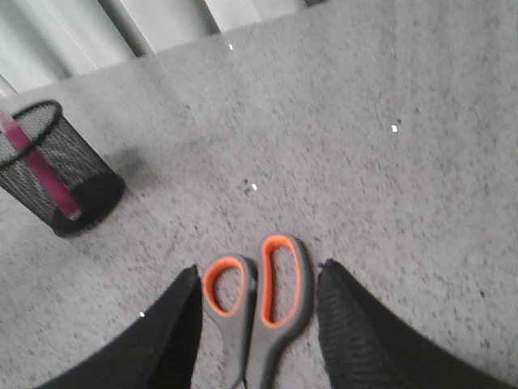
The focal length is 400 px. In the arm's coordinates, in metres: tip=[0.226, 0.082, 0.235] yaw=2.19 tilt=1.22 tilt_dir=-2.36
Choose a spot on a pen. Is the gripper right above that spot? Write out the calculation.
Pen: pixel (42, 174)
Where the gripper would land: below the image
Gap right in the image ≈ -0.217 m
Gap up in the image ≈ 0.198 m
Image right, in the arm's axes = (cos(yaw), sin(yaw)) = (cos(2.19), sin(2.19)) = (-0.580, 0.814)
Image up, in the arm's axes = (-sin(yaw), cos(yaw)) = (-0.814, -0.580)
Move = gap right × image right + gap up × image up = -0.217 × (-0.580, 0.814) + 0.198 × (-0.814, -0.580) = (-0.035, -0.291) m
Target = tip + move = (0.226, 0.082) + (-0.035, -0.291) = (0.191, -0.209) m
Length of the move = √((-0.035)² + (-0.291)²) = 0.293 m
Lined up (within 0.02 m)? 0.293 ≥ 0.02, so no
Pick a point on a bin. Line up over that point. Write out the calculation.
Bin: pixel (61, 171)
Where the gripper would land: below the image
Gap right in the image ≈ -0.209 m
Gap up in the image ≈ 0.205 m
Image right, in the arm's axes = (cos(yaw), sin(yaw)) = (cos(2.19), sin(2.19)) = (-0.580, 0.814)
Image up, in the arm's axes = (-sin(yaw), cos(yaw)) = (-0.814, -0.580)
Move = gap right × image right + gap up × image up = -0.209 × (-0.580, 0.814) + 0.205 × (-0.814, -0.580) = (-0.046, -0.289) m
Target = tip + move = (0.226, 0.082) + (-0.046, -0.289) = (0.180, -0.207) m
Length of the move = √((-0.046)² + (-0.289)²) = 0.293 m
Already lined up (within 0.02 m)? 0.293 ≥ 0.02, so no
